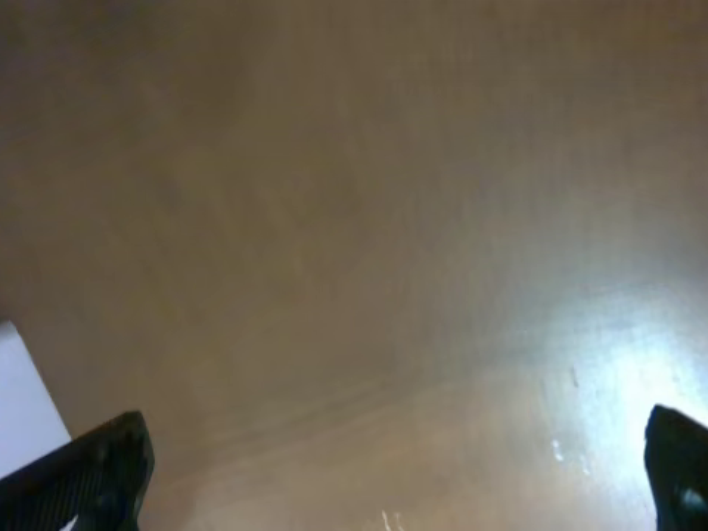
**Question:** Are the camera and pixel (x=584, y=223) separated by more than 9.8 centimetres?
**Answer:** Yes

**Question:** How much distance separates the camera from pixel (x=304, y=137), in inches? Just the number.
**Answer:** 9.0

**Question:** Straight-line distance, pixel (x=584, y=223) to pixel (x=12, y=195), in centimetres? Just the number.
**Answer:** 28.1

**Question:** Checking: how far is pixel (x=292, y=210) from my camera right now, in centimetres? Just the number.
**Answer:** 23.6

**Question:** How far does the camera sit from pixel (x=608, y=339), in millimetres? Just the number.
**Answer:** 248

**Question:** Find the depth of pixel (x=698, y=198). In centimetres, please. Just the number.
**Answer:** 22.9

